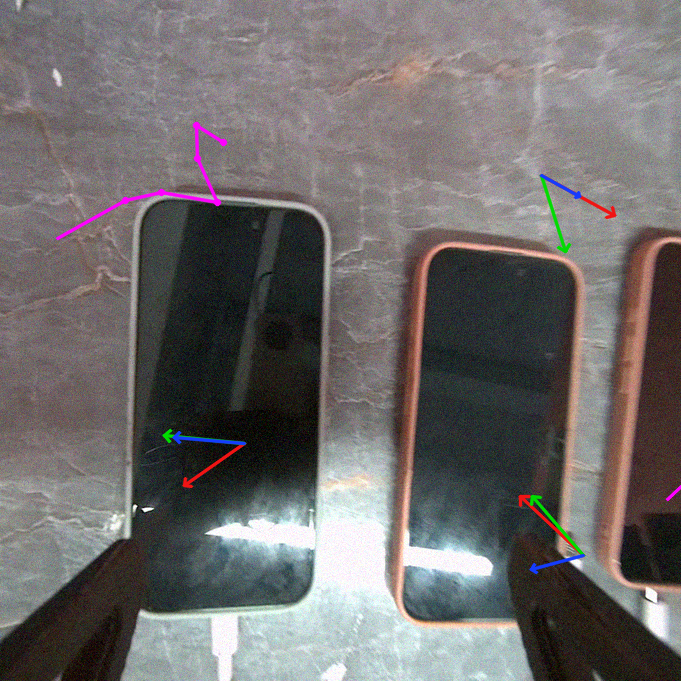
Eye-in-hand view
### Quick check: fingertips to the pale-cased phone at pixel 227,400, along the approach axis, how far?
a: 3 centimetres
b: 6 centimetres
b

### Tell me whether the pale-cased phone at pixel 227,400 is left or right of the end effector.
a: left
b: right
a

